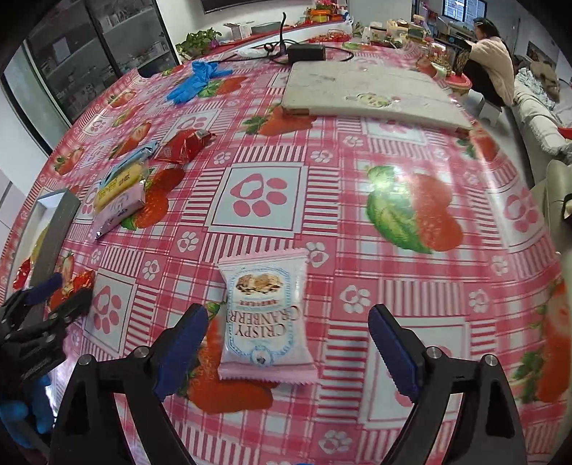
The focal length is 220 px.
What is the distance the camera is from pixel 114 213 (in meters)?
0.18

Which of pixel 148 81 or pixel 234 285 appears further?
pixel 148 81

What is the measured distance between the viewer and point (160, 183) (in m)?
0.20

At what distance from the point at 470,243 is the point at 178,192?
256 mm

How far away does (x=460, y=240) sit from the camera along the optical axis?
13.3 cm

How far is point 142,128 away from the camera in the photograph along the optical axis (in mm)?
283

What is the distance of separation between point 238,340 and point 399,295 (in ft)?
0.33

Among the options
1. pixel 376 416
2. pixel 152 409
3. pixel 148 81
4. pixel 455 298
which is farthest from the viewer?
pixel 148 81

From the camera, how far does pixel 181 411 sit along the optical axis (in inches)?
3.97

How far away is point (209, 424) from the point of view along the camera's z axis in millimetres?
96

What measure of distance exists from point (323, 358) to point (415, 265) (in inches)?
3.34

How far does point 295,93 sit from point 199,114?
0.14 m

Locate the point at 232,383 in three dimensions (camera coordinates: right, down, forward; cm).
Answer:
(-3.3, 9.1, 11.0)

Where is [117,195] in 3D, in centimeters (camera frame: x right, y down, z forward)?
(-18.7, -4.5, 19.5)

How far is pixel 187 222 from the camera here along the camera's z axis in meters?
0.17

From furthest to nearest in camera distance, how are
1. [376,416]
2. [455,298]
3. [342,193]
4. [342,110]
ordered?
[342,110] > [342,193] > [455,298] > [376,416]

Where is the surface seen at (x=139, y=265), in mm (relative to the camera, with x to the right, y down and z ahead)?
(-124, 27, 159)

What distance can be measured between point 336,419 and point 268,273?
99mm

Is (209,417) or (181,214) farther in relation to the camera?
(181,214)

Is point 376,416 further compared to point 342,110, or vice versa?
point 342,110

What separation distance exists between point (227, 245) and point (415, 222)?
0.14 meters

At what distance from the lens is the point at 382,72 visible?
0.867 feet

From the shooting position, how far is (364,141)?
19.5cm
